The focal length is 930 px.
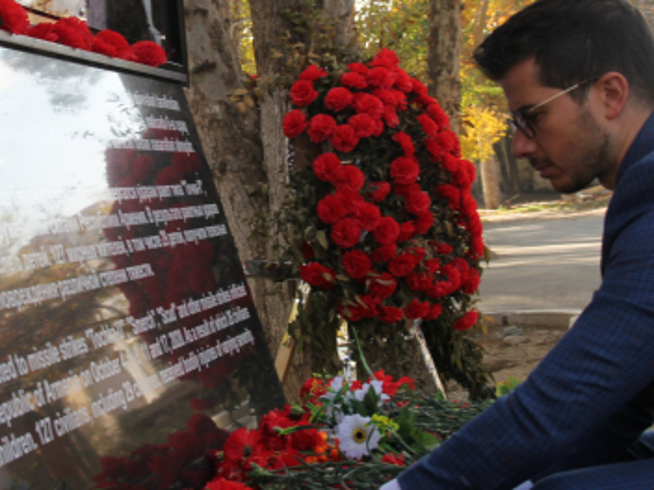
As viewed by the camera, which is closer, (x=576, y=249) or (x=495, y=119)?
(x=576, y=249)

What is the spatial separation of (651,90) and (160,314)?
1.50 m

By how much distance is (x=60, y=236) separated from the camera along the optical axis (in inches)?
96.0

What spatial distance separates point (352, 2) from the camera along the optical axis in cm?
517

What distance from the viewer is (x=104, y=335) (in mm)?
2508

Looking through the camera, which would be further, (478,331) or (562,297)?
(562,297)

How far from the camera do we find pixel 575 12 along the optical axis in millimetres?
2409

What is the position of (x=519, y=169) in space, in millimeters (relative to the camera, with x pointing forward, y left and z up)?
(40143, -7970, 3192)

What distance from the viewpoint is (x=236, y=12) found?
13371 mm

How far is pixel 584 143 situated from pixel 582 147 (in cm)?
1

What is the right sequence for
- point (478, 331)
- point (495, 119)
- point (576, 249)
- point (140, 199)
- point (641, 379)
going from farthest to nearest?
point (495, 119) → point (576, 249) → point (478, 331) → point (140, 199) → point (641, 379)

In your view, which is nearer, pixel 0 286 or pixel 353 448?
pixel 0 286

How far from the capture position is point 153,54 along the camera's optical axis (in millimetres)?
3318

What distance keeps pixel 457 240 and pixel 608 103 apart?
203 cm

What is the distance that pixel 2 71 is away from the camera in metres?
2.40

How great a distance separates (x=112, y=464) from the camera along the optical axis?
7.89 ft

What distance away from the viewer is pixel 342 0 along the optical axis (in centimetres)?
502

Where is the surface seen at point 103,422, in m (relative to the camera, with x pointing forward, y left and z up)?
(2.40, 0.58, -0.46)

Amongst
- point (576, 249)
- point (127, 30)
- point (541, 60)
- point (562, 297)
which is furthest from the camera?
point (576, 249)

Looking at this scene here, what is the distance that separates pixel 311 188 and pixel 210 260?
968 mm

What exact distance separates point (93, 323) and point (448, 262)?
2.20 m

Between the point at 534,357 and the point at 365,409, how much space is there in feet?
17.1

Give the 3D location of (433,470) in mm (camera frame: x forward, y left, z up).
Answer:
(1947, -210, -451)
